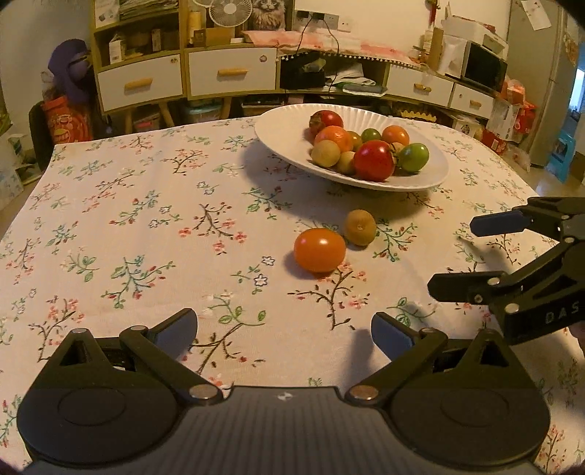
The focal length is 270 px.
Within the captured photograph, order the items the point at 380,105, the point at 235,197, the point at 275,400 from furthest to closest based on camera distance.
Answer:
the point at 380,105 → the point at 235,197 → the point at 275,400

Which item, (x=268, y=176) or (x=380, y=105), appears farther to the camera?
(x=380, y=105)

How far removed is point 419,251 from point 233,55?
1.067 meters

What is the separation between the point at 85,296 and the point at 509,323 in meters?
0.251

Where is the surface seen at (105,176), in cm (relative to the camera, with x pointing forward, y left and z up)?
(26.0, 20.8, 8.6)

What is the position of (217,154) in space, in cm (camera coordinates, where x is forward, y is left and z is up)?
(29.4, 7.7, 11.0)

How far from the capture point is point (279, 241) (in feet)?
0.671

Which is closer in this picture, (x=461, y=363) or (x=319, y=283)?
(x=461, y=363)

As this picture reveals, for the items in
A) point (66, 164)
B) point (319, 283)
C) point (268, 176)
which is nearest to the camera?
point (319, 283)

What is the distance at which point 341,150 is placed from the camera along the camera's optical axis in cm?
25.3

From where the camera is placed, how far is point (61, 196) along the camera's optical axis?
23.5 cm

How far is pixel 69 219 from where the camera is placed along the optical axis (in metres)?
0.209

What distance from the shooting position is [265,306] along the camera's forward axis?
16.6 centimetres

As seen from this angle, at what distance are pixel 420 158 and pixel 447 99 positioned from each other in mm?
1461

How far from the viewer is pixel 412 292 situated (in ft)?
0.573

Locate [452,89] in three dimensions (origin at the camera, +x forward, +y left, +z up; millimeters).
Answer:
(1131, -955, 914)

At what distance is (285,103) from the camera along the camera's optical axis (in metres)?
1.108

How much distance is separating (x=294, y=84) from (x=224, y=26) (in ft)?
1.394

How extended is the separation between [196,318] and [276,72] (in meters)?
1.137

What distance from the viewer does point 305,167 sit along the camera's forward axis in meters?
0.198

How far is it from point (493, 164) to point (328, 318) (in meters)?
0.433

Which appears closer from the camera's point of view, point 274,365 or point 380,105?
point 274,365

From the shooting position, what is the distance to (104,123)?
3.129 feet
